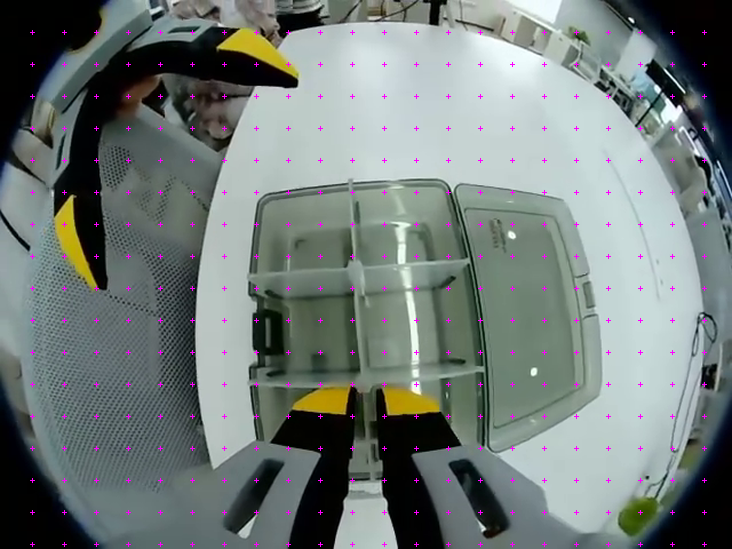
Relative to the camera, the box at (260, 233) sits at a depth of 12.7 cm.
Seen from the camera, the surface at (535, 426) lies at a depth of 10.1 cm.
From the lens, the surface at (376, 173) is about 18.9 cm away.
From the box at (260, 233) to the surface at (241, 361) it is 9.4 cm.
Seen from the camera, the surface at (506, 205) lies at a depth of 14.6 cm.
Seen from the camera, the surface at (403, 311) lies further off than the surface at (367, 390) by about 5.6 cm.
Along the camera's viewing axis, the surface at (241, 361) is 15.1 cm out.
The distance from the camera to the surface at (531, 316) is 12.8 cm.
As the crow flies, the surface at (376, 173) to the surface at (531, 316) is 16.1 cm.
